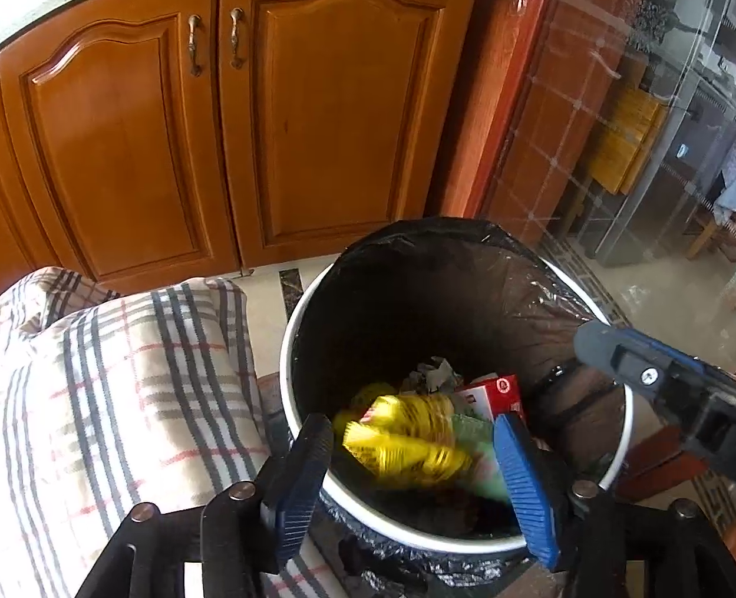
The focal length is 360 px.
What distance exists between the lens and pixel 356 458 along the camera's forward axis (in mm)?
157

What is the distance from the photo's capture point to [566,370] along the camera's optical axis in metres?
0.225

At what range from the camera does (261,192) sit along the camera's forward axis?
709mm

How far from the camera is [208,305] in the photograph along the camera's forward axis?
0.254 m

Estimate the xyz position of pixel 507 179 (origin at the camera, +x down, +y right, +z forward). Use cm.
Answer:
(-23.4, 26.1, 63.7)

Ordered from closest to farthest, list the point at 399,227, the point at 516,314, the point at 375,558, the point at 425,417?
the point at 375,558 → the point at 425,417 → the point at 399,227 → the point at 516,314

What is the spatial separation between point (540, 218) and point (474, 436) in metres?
0.495

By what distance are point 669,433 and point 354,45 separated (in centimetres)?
78.7

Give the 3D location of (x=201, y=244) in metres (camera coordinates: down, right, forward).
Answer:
(-0.126, -0.374, 0.746)

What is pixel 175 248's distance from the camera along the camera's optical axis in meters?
0.727

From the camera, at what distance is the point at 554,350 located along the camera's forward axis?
0.778 feet

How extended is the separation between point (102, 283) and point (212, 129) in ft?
1.500

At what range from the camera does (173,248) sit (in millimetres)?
724

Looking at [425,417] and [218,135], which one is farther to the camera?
[218,135]

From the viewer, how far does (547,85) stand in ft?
1.587

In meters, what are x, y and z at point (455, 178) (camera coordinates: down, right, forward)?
(-0.285, 0.197, 0.801)

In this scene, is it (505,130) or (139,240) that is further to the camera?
(139,240)

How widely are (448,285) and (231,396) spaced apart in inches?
6.58

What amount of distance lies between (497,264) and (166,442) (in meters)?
0.232

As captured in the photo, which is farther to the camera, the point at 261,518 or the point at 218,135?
the point at 218,135

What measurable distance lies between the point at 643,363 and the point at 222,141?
2.289 feet

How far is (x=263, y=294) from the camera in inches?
35.38

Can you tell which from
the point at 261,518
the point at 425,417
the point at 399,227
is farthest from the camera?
the point at 399,227
